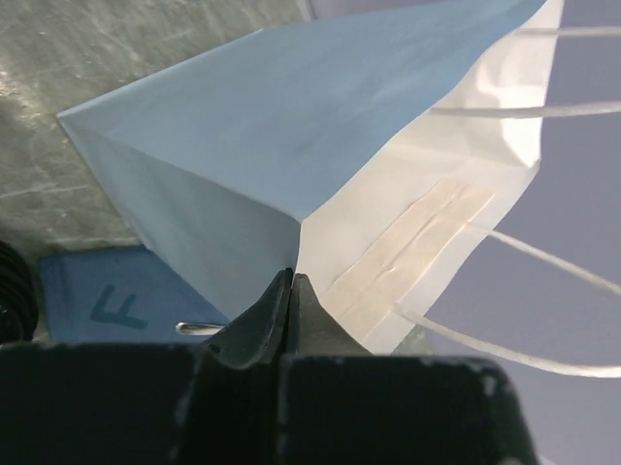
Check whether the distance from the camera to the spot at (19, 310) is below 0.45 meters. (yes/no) yes
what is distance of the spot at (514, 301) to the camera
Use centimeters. 50.7
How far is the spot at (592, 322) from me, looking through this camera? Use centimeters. 43.2
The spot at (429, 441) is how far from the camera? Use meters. 0.029
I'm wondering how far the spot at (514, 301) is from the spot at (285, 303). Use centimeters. 49.4
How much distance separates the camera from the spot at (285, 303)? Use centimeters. 10.8
